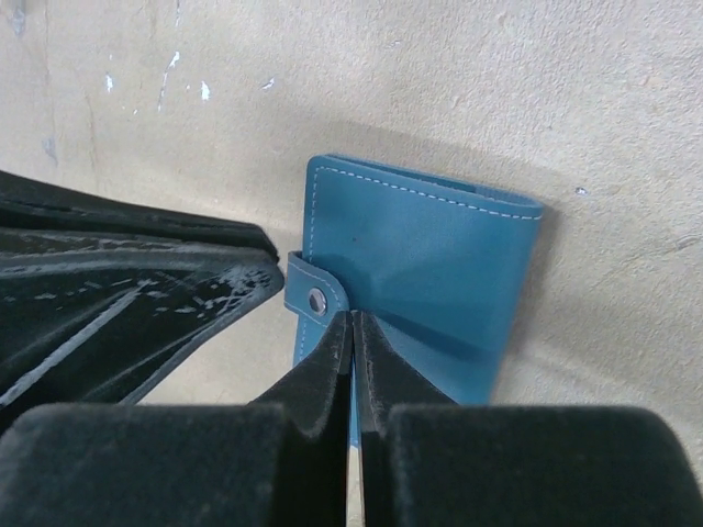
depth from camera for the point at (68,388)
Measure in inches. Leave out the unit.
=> 4.8
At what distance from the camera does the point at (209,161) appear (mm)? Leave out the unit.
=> 212
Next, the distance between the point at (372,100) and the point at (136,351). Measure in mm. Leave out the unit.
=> 105
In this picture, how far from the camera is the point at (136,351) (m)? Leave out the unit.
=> 0.125
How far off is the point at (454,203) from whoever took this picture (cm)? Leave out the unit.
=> 13.8
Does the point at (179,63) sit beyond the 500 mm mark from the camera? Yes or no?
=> no
